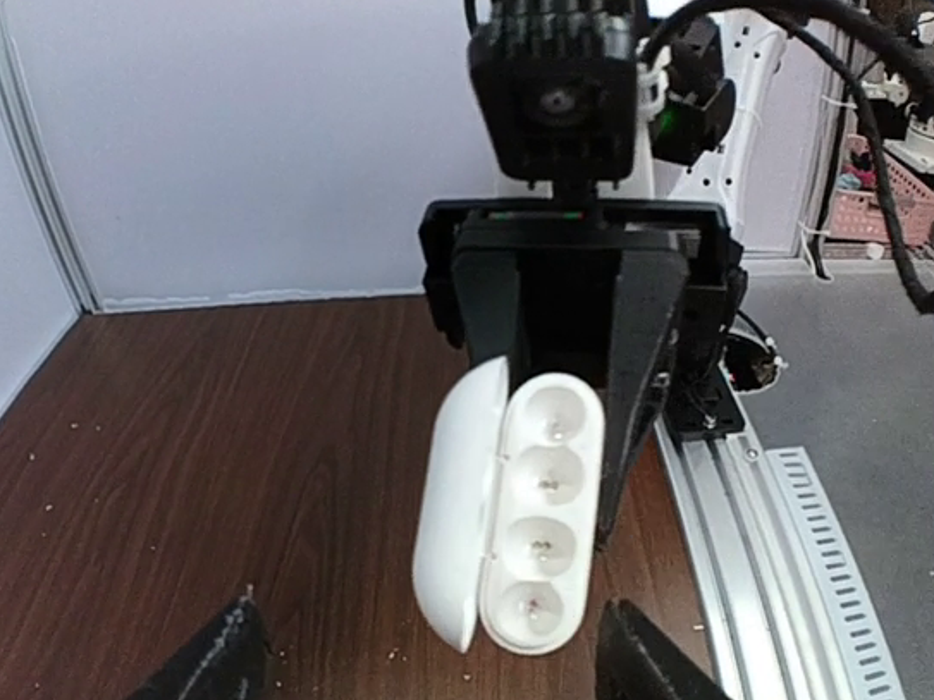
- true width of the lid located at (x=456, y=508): 1.5 centimeters
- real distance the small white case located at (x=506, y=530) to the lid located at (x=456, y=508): 1.5 centimeters
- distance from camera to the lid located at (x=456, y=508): 11.7 centimeters
